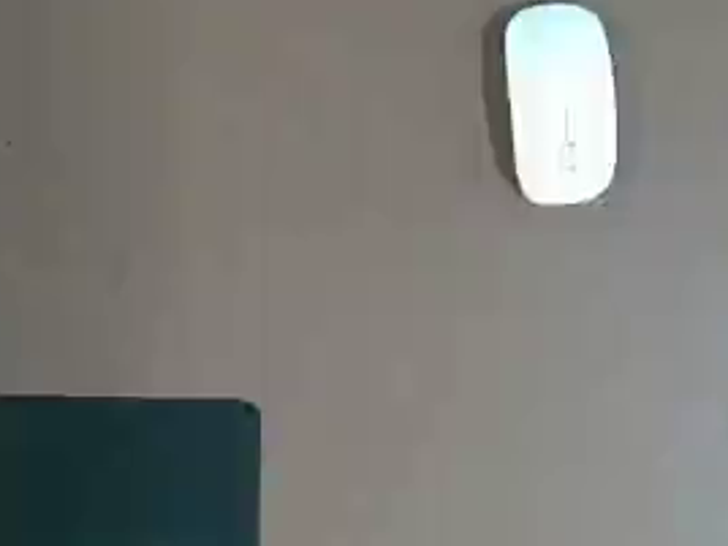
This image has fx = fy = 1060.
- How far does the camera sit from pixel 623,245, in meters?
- Approximately 0.626 m.
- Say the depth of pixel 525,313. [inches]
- Approximately 24.6 in.
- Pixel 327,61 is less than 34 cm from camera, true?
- No.
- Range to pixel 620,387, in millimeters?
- Approximately 632 mm.
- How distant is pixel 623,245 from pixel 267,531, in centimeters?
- Approximately 26.4 cm.
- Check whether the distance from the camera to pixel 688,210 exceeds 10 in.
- Yes.
